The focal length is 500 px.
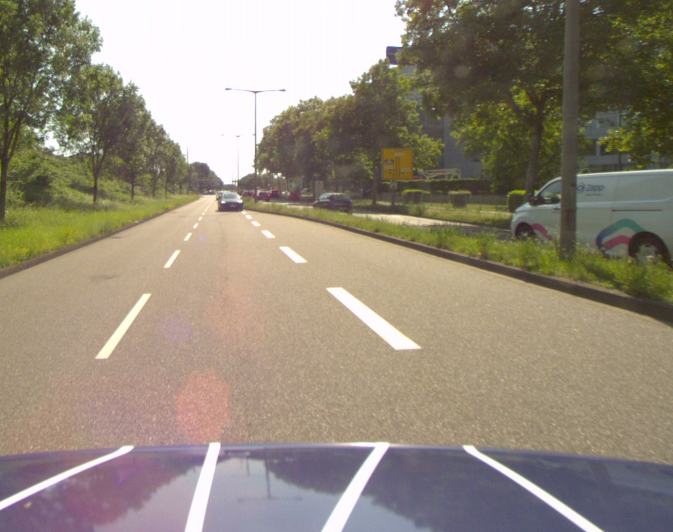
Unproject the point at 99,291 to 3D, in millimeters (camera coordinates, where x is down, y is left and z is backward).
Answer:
(511, 4150, -8108)

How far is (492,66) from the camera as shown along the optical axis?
22.0 meters

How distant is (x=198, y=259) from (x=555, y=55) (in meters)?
15.9

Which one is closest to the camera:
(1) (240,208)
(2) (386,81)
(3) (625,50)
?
(3) (625,50)

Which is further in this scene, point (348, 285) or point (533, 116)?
point (533, 116)

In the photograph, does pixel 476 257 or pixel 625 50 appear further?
pixel 625 50

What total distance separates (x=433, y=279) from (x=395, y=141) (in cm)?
3720

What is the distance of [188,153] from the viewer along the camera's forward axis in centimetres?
7285

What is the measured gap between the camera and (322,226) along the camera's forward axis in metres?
22.2

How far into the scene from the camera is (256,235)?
1852cm

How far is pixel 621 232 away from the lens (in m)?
11.0

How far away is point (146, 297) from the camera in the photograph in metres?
7.74

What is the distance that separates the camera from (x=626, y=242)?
1093 cm

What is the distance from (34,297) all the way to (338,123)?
4149cm

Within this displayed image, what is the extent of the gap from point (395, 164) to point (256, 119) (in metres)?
12.4

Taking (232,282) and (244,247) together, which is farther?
(244,247)

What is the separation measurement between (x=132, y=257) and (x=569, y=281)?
383 inches

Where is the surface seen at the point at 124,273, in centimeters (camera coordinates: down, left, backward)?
(23, 452, -994)

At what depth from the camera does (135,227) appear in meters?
22.7

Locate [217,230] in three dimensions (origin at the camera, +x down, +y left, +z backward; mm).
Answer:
(-1448, 5147, -20649)

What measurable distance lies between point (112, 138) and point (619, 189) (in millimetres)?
26872

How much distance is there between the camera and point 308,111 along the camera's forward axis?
6308 cm

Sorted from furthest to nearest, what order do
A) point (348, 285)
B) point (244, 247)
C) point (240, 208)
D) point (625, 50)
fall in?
point (240, 208) > point (625, 50) > point (244, 247) > point (348, 285)
